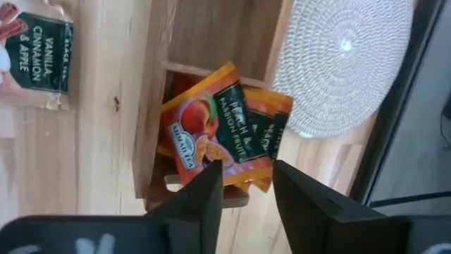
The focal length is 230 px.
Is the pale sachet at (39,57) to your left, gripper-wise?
Yes.
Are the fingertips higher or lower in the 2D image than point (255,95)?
Lower.
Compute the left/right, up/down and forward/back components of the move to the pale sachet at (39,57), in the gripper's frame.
4.8 in to the left, 1.9 in up, 1.8 in forward.
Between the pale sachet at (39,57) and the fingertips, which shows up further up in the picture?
The pale sachet at (39,57).
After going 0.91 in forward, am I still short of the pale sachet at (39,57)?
Yes.
